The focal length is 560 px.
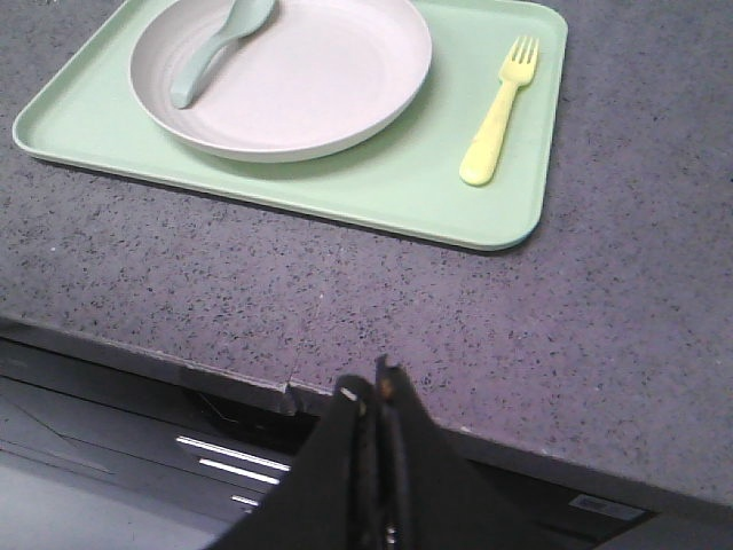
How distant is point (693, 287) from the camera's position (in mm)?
329

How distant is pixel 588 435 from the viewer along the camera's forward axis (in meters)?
0.282

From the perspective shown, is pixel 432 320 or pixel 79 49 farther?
pixel 79 49

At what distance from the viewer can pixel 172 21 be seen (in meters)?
0.453

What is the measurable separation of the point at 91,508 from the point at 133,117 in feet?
2.751

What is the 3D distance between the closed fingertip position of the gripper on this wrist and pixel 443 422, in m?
0.183

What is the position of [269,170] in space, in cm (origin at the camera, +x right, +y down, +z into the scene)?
(-6.4, -6.3, 39.0)

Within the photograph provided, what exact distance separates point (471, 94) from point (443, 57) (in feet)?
0.158

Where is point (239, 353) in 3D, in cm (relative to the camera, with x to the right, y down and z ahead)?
(-6.8, 5.1, 31.4)

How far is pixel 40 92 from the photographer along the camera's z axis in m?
0.428

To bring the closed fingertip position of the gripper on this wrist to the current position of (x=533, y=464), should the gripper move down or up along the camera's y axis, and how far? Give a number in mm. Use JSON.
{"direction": "down", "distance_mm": 71}

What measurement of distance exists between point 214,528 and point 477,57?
875 mm

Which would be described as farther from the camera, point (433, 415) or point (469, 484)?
point (433, 415)

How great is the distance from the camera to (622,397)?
29.3cm

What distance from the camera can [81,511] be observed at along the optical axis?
38.97 inches

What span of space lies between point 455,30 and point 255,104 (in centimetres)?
18.3

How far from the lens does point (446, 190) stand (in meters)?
0.376

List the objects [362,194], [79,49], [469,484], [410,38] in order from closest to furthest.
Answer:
[469,484] → [362,194] → [410,38] → [79,49]

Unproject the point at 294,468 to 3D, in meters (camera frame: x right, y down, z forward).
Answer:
(-0.010, 0.029, 0.080)

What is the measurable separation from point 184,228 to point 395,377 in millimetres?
286

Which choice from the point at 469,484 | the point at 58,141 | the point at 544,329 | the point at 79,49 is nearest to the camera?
the point at 469,484

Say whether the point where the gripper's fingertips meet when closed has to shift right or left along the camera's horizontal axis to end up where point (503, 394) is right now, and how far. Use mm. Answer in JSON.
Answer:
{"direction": "right", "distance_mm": 70}

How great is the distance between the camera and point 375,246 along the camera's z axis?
1.159 ft

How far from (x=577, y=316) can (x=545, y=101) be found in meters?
0.181

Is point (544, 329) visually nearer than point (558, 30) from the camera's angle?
Yes

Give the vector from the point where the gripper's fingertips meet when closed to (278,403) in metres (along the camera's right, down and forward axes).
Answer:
(-0.049, 0.047, 0.196)

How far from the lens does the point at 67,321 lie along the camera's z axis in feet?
1.074
